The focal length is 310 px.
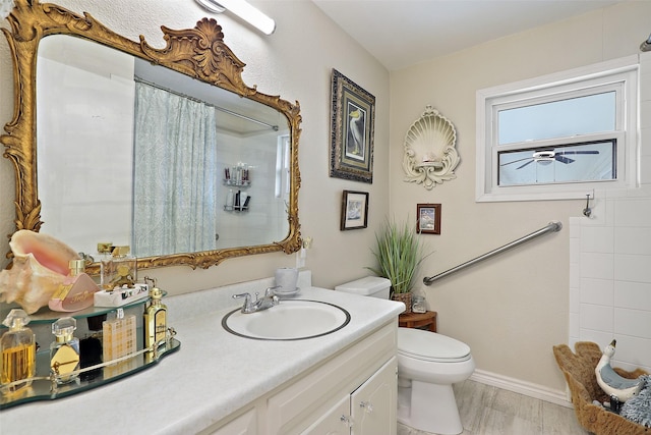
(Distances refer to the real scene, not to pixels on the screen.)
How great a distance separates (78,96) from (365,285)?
1611 millimetres

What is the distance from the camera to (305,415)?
0.85 meters

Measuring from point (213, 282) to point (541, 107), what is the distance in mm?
2276

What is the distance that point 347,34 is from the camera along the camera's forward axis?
6.66ft

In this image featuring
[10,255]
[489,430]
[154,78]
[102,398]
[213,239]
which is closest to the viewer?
[102,398]

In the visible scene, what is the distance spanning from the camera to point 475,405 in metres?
1.90

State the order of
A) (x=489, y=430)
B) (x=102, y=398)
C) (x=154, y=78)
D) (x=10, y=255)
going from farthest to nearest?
(x=489, y=430), (x=154, y=78), (x=10, y=255), (x=102, y=398)

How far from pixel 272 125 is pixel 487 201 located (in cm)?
155

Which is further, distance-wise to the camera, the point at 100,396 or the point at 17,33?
the point at 17,33

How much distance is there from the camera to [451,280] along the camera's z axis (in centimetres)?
228

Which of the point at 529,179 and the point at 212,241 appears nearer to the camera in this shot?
the point at 212,241

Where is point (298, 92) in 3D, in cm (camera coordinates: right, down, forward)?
(-14, -66, 165)

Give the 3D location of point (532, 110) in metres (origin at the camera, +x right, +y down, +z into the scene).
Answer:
(1.39, -0.72, 2.10)

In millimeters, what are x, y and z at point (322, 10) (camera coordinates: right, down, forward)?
(-15, -1194, 1811)

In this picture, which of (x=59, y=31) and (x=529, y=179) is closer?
(x=59, y=31)

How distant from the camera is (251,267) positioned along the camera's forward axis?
1.40 meters

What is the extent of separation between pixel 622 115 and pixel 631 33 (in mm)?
436

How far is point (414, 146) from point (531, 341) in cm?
155

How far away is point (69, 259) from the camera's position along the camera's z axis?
2.54ft

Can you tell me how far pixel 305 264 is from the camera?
1698 millimetres

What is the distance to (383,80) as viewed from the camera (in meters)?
2.48

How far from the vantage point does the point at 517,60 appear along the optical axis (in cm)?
206

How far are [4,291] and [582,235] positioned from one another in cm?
249
